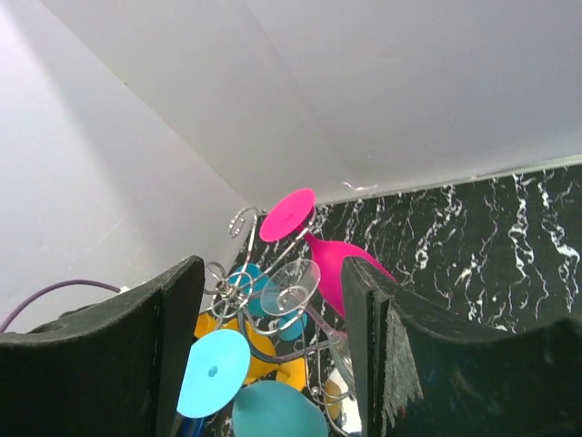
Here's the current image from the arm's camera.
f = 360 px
The spot at pixel [376, 161] appears at a camera distance of 80.4 cm.
The spot at pixel [194, 113] has a depth from the camera of 89.5 cm.
The distance between the lens and the spot at pixel [493, 22] is 51.0 cm.
